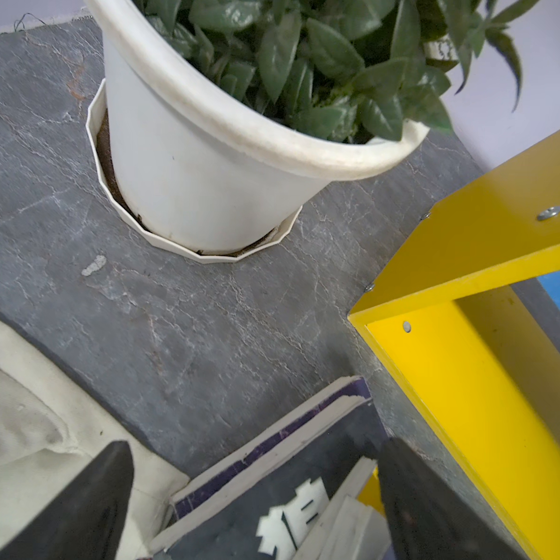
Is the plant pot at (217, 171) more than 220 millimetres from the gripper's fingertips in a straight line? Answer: no
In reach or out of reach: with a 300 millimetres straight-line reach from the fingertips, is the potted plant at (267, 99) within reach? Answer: yes
